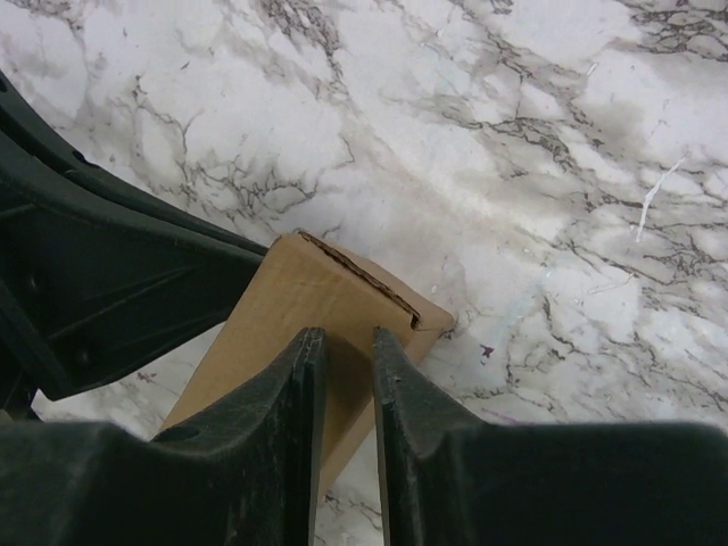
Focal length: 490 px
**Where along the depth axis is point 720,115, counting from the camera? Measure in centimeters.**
20.6 cm

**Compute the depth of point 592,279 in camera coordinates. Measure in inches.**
8.6 in

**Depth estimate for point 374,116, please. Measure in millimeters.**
256 mm

